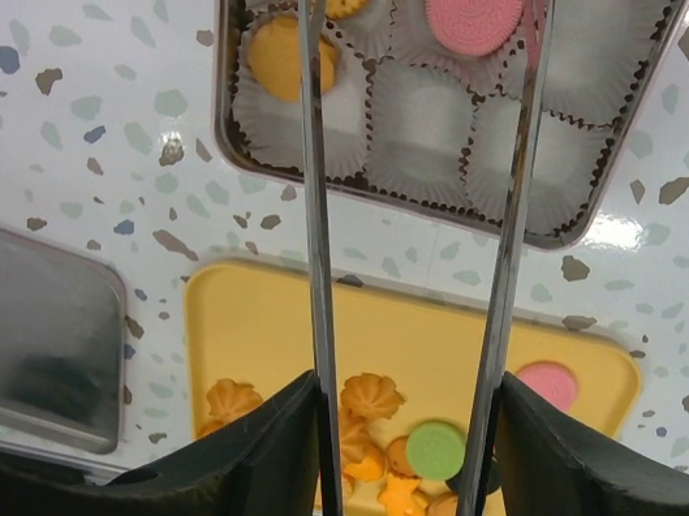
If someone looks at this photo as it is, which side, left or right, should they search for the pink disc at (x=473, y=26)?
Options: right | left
right

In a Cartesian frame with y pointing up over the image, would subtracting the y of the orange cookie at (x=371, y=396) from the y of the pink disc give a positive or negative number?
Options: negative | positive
positive

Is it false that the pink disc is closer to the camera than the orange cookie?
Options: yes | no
no

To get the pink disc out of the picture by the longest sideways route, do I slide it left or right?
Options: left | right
left

